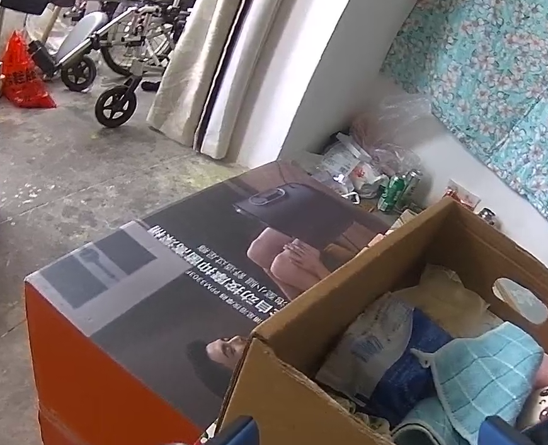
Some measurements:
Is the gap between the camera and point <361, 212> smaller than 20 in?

no

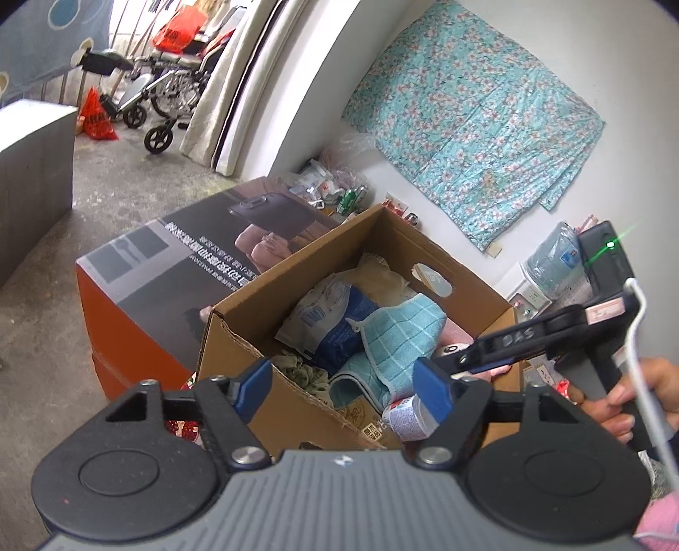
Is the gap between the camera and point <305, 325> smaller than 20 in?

yes

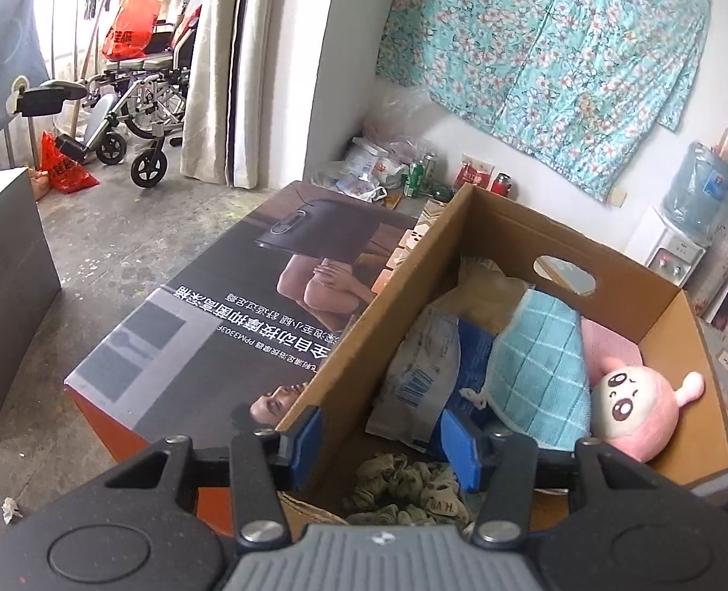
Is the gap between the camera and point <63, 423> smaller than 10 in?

no

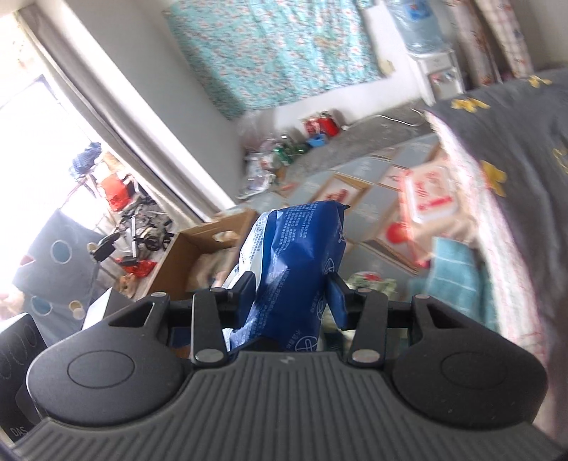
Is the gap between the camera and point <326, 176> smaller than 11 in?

no

